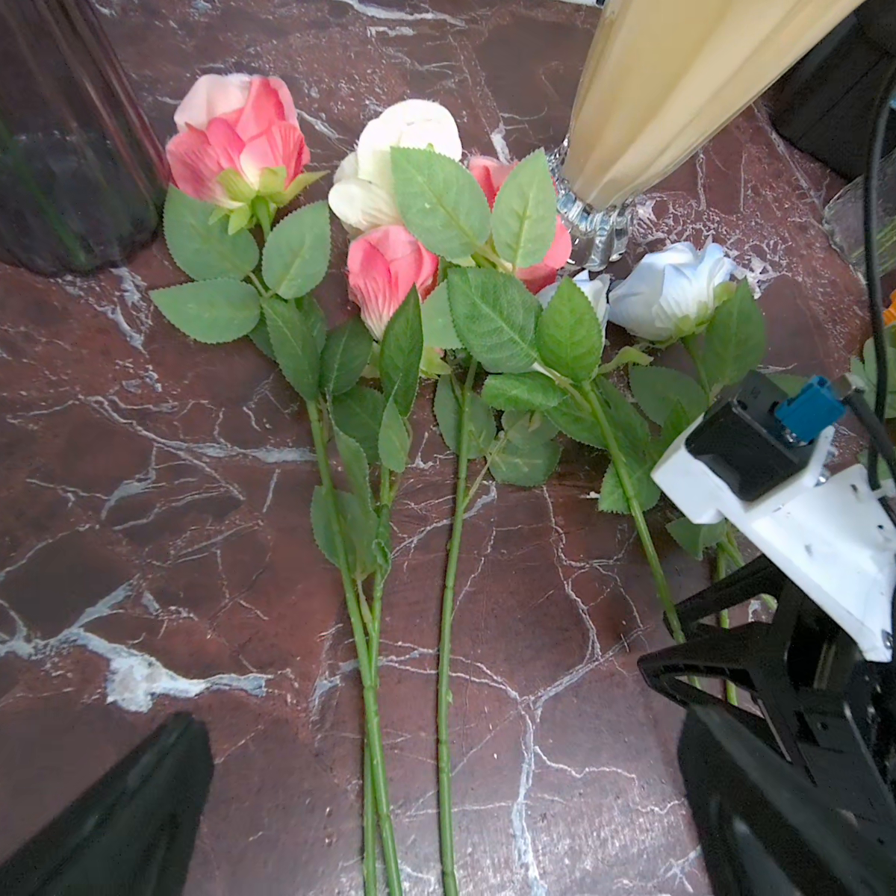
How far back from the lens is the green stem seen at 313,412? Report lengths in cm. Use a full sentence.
The estimated depth of the green stem seen at 313,412 from the camera is 27 centimetres.

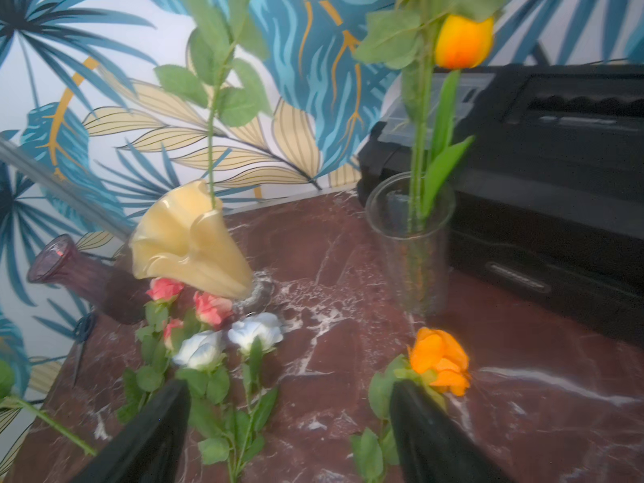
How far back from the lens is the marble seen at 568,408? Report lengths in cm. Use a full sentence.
The estimated depth of the marble seen at 568,408 from the camera is 29 centimetres.

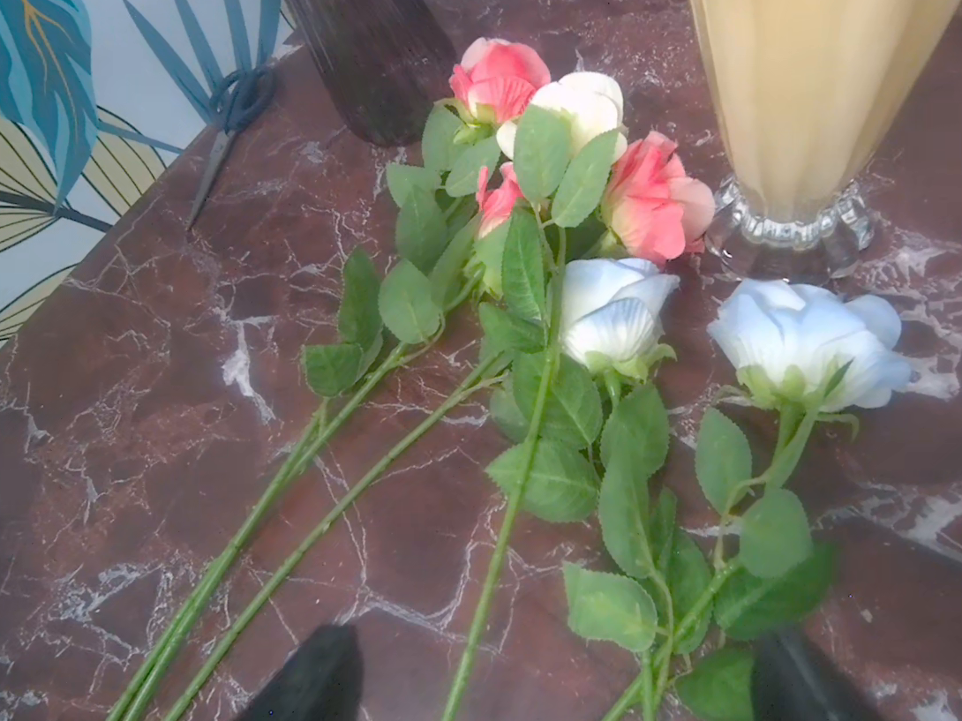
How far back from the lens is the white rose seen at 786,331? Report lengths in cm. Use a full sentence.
The estimated depth of the white rose seen at 786,331 from the camera is 27 centimetres.

